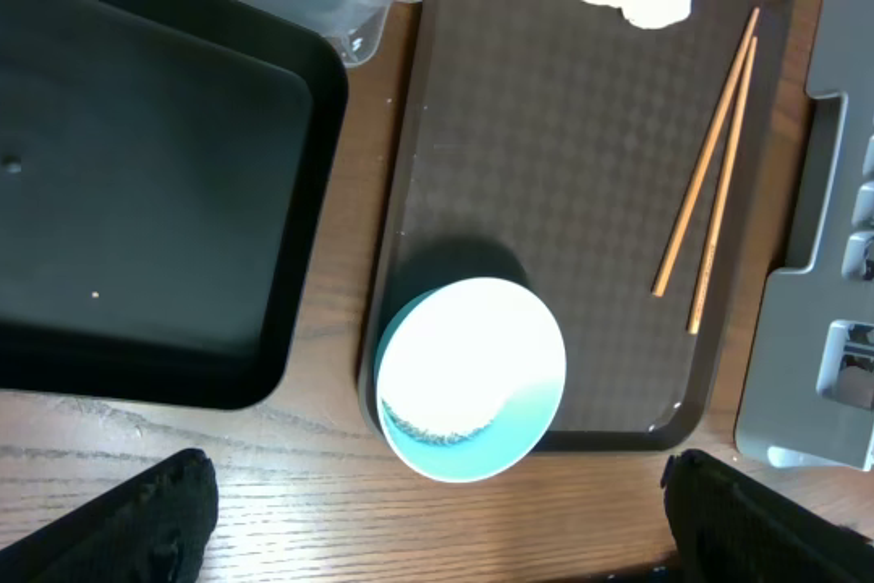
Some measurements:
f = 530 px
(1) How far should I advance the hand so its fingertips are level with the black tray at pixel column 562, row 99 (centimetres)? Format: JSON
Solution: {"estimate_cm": 30}
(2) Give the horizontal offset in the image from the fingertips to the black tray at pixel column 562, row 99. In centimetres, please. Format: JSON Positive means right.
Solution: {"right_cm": 8}
